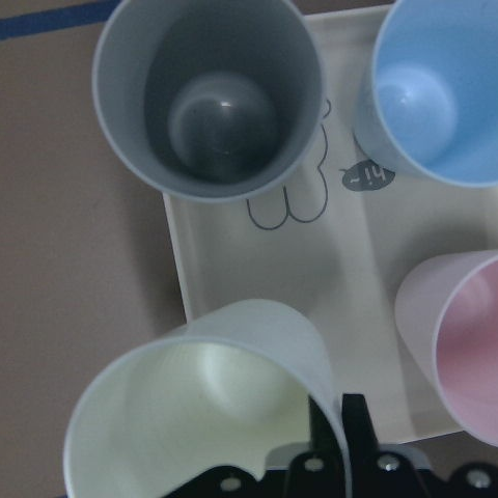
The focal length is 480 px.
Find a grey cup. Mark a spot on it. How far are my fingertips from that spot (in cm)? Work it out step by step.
Where the fingertips would meet: pixel (337, 423), depth ≈ 16.0 cm
Grey cup: pixel (208, 99), depth ≈ 23.3 cm
Forward = object depth - fingertip depth = 23.3 - 16.0 = 7.3 cm
Right of the fingertips ≈ -5.7 cm
Down from the fingertips ≈ -13.1 cm
Total distance = sqrt(forward^2 + right^2 + down^2) = sqrt(7.3^2 + (-5.7)^2 + (-13.1)^2) = 16.0 cm
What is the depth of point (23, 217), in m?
0.233
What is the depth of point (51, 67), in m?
0.228
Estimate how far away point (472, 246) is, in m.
0.259
